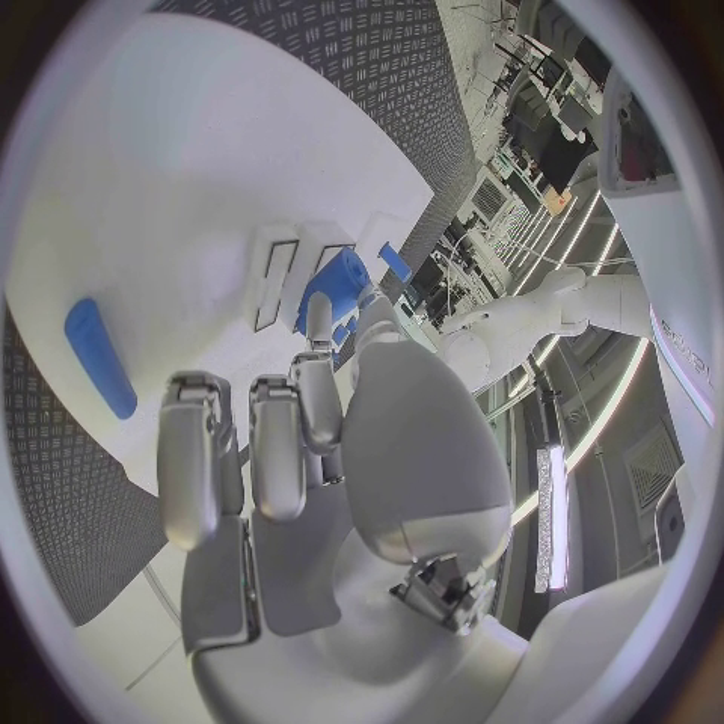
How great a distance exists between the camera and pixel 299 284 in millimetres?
130

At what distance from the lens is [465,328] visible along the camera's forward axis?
31.3 cm

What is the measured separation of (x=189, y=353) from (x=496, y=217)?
9.858 feet

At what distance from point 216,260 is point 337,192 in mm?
81

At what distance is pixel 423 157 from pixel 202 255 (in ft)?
0.692

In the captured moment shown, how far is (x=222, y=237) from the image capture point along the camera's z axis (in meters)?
0.074

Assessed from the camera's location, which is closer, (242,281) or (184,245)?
(184,245)

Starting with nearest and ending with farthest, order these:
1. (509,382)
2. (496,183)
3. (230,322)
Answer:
(230,322), (496,183), (509,382)

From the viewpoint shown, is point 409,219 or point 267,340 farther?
point 409,219

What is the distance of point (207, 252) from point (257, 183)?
33 millimetres

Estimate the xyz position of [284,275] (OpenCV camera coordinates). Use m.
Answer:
(-0.042, -0.041, 0.113)

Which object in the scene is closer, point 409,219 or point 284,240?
point 284,240

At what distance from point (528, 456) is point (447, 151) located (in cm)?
290.5

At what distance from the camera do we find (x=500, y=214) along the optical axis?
6.210ft

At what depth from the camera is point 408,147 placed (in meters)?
0.134

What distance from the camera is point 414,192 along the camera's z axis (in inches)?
7.92

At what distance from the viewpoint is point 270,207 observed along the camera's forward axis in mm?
85

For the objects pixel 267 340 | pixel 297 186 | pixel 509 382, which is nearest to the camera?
pixel 297 186

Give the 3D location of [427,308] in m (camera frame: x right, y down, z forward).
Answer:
(0.652, -0.377, 1.742)

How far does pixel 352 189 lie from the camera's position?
0.123 metres

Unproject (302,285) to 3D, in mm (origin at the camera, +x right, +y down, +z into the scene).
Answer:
(-36, -41, 132)

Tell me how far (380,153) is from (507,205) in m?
2.806

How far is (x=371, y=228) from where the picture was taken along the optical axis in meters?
0.185
